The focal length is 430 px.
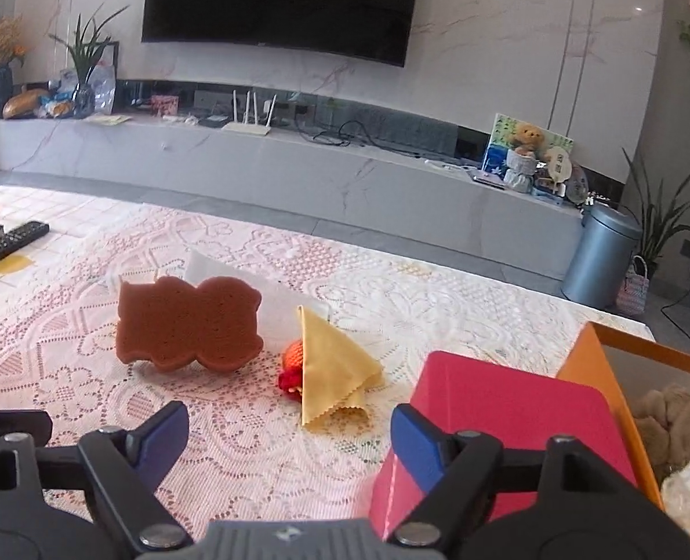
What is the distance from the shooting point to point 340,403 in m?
0.310

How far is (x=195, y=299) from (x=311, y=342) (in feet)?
0.311

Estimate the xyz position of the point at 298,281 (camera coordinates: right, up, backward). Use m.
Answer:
(-0.052, -0.002, -0.488)

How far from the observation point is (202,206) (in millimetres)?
1732

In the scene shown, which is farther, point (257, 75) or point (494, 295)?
point (257, 75)

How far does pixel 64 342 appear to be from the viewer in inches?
12.57

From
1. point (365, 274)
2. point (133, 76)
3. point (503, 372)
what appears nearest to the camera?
point (503, 372)

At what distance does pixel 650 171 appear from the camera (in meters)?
1.659

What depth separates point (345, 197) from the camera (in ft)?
5.717

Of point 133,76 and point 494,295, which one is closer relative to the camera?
point 494,295

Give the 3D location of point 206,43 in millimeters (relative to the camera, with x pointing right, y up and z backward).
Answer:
(-575, 1061, -1645)

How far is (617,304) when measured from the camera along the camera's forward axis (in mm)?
1566

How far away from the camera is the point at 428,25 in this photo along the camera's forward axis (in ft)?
5.194

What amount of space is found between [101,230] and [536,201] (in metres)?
1.583

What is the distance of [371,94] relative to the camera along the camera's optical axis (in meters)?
1.767

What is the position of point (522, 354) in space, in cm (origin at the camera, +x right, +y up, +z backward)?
(19.5, -7.7, -44.4)

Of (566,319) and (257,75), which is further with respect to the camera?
(257,75)

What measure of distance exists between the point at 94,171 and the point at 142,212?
1.616 m

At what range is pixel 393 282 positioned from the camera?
532 mm

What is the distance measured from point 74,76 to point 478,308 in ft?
7.468

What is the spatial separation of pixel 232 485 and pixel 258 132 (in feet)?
5.498

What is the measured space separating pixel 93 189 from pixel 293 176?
0.957 meters

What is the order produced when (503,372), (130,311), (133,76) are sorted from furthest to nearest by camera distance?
(133,76), (130,311), (503,372)
